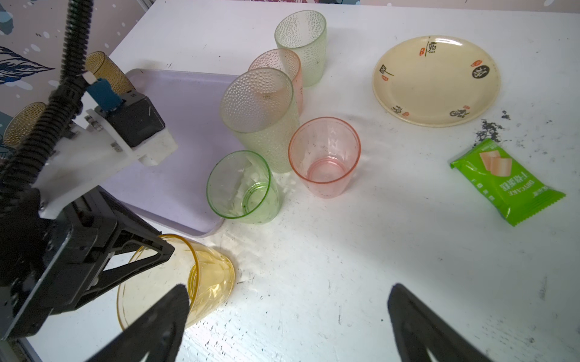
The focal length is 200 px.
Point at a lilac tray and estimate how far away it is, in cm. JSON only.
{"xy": [162, 191], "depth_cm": 33.1}
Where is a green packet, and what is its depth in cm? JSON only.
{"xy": [516, 192], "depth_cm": 20.8}
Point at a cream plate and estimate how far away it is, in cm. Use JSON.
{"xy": [436, 76], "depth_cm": 29.4}
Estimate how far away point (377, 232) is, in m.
0.240
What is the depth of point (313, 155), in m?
0.274
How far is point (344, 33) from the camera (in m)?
0.372
